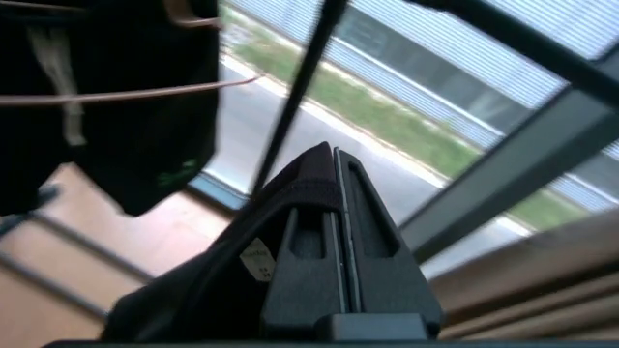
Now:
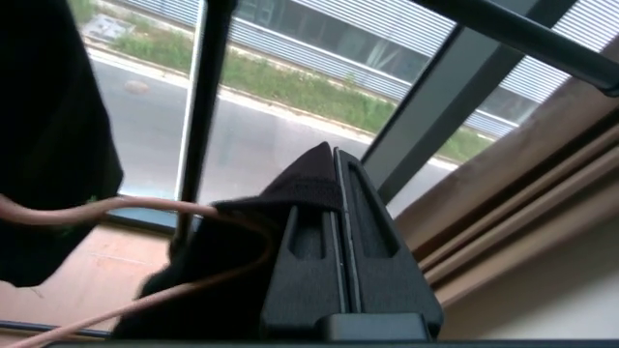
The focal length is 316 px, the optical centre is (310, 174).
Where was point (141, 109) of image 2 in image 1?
[246, 106]
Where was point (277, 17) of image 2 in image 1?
[387, 51]
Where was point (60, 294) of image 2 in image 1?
[142, 241]
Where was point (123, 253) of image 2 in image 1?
[197, 224]
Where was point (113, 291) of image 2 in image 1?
[180, 253]
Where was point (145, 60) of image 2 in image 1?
[259, 68]
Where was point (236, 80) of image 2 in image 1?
[332, 101]
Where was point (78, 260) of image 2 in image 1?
[162, 218]
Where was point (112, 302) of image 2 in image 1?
[177, 262]
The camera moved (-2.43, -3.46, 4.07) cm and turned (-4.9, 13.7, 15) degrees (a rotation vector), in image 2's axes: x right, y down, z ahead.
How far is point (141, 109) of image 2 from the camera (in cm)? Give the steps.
Match in image 1: (246, 106)
Lens distortion: small
Without the rotation = (246, 106) rotated by (4.9, -13.7, -15) degrees = (138, 102)
Disparity in y = 102 - 109 = -7 px, too small to triangulate
Depth by eye ≈ 104.6 cm
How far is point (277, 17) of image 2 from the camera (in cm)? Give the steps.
Match in image 1: (387, 51)
Lens distortion: small
Without the rotation = (387, 51) rotated by (4.9, -13.7, -15) degrees = (274, 15)
Disparity in x = 274 - 277 = -3 px, too small to triangulate
Depth by eye ≈ 86.8 cm
